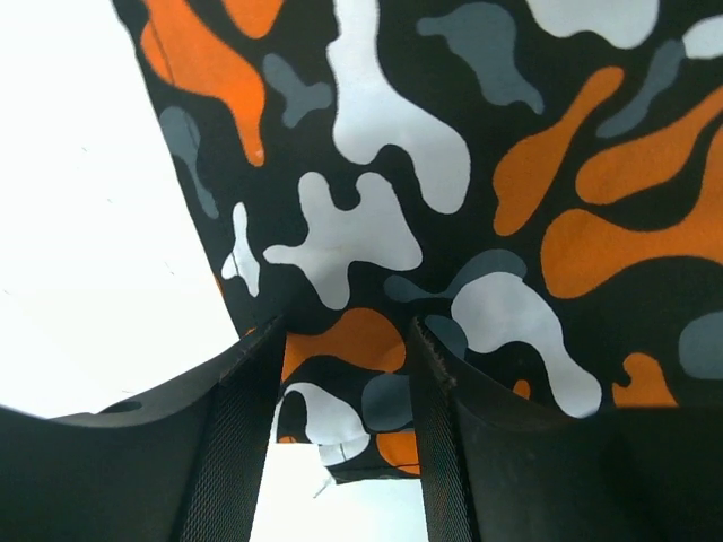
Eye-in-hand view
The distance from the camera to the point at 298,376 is 16cm.
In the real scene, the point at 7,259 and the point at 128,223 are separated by 6cm, point to point.
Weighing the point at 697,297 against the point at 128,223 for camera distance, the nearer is the point at 697,297.
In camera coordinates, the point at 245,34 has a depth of 12cm.
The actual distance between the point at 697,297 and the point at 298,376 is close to 13cm.
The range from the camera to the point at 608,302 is 13cm.
